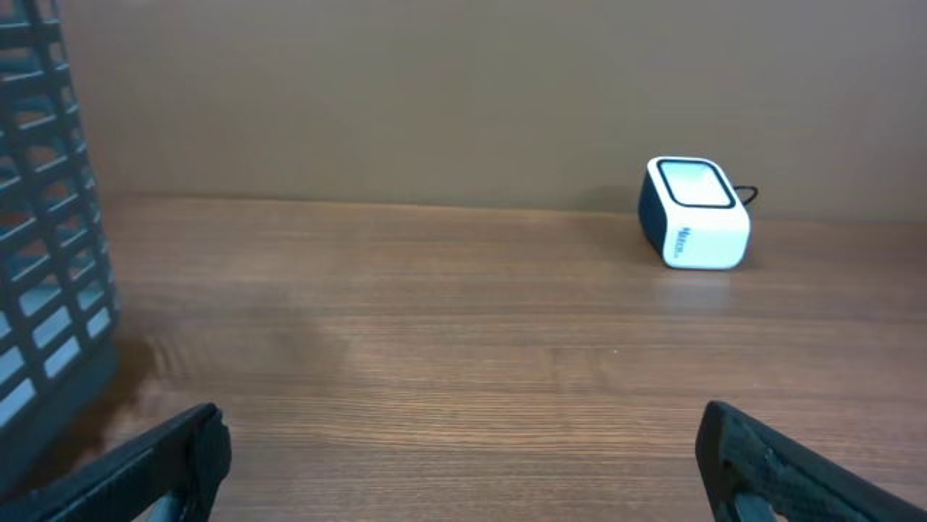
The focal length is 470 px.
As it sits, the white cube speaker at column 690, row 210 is 0.085 m tall.
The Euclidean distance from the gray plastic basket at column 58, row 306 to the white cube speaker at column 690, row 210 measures 0.524 m.
